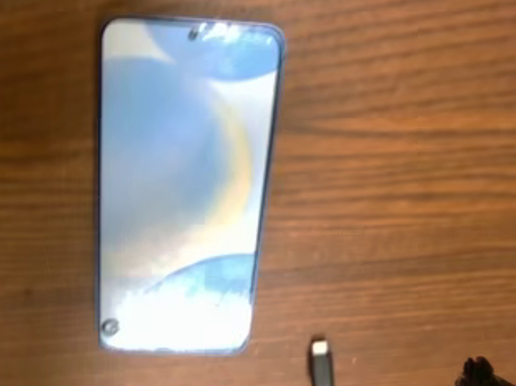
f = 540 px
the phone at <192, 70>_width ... 0.072 m.
